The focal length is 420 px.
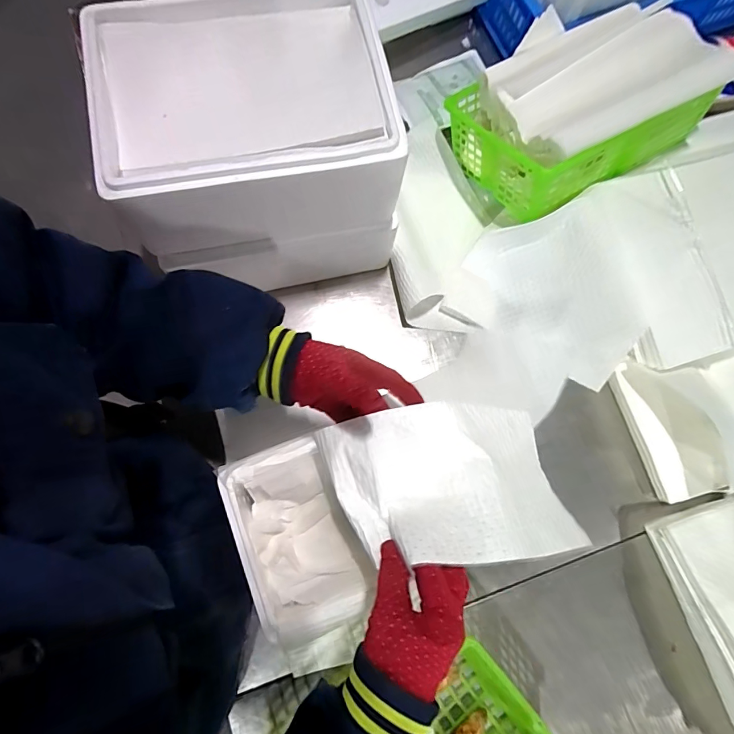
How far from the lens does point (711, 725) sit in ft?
1.731

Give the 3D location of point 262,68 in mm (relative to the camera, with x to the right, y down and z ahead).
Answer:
(-127, -362, 502)

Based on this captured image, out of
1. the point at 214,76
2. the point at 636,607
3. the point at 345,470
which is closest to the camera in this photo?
the point at 345,470

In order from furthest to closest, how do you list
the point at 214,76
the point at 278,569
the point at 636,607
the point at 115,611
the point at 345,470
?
the point at 636,607
the point at 214,76
the point at 278,569
the point at 345,470
the point at 115,611

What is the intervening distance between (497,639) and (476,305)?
0.454m

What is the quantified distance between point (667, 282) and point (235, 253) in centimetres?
56.5

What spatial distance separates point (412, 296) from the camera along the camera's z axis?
1.896ft

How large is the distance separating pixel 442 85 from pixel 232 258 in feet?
1.656

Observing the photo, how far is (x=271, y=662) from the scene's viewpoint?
508 mm

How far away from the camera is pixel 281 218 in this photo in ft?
1.524

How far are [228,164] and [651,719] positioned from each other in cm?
81.1

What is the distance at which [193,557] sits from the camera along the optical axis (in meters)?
0.376

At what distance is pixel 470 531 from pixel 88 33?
0.622m

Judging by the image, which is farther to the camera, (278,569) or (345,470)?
(278,569)

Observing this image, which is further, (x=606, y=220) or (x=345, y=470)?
(x=606, y=220)

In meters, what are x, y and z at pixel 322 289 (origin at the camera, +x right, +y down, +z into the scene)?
(-0.068, -0.117, 0.625)

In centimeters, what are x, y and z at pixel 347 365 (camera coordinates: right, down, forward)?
(-1.8, -0.1, 35.4)

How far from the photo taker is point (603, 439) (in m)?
0.599

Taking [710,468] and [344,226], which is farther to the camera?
[710,468]

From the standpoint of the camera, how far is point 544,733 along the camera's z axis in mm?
427

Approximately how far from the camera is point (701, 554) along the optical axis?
21.01 inches

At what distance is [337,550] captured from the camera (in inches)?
17.41

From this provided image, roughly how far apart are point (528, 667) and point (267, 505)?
399 millimetres
